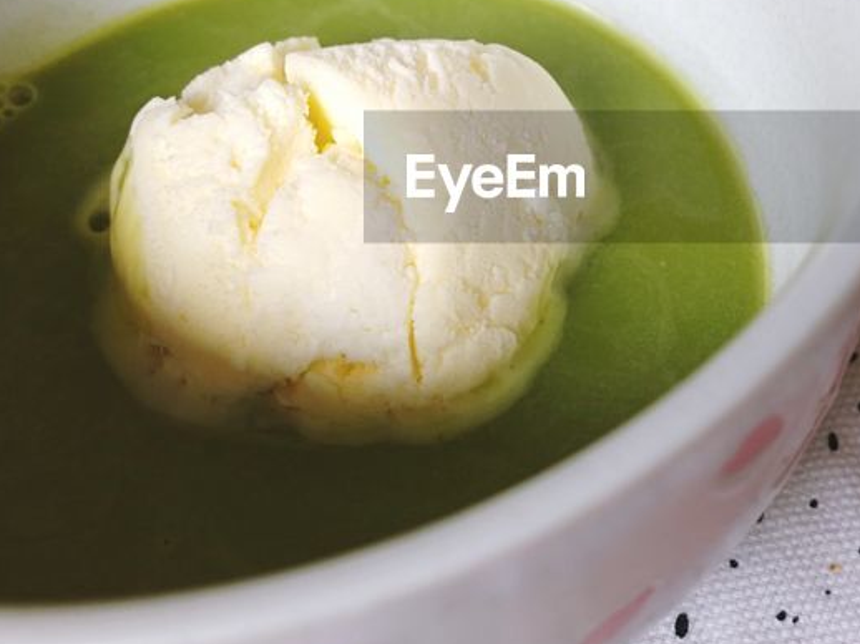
Tell me the distance from the viewpoint to the matcha soup at (171, 495). Measure in mm. Tell me briefly. -> Roughly 196 mm.
Let me know whether the scoop of vanilla ice cream at (346, 238) is farther from the camera than 300 mm. -> no
For this photo, is point (131, 48) or point (435, 186) closer to the camera? Answer in a sentence. -> That would be point (435, 186).
What depth does the camera see point (286, 425) at? Measure in mm. Tell me briefly. -> 202 mm from the camera.
Distance between the matcha soup at (171, 495) and the scoop of vanilla ice cream at (346, 238) please
Measure in mm. Answer in a sentence. -> I'd say 29 mm.
Depth reading at point (298, 271)? Measure in mm. Tell me briefly. -> 200 mm, roughly.
Next, the distance between point (131, 48) and point (286, 425). Measure in mm. Tell me briefly. -> approx 57 mm
How distant is point (298, 271) from point (435, 186)? Measure in mm. Tell me briefly. -> 16 mm
